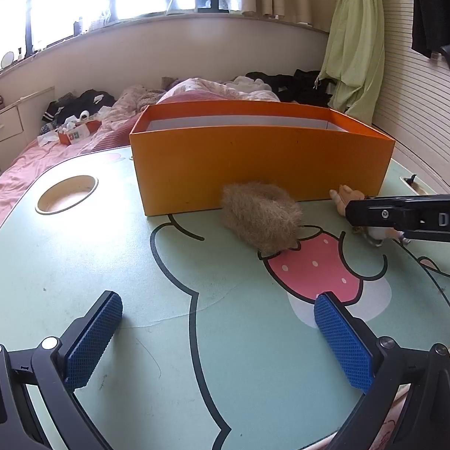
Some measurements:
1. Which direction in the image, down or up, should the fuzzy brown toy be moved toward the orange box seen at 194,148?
up
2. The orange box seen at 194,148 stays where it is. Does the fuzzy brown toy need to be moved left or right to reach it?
left
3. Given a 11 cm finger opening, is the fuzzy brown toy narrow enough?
Yes
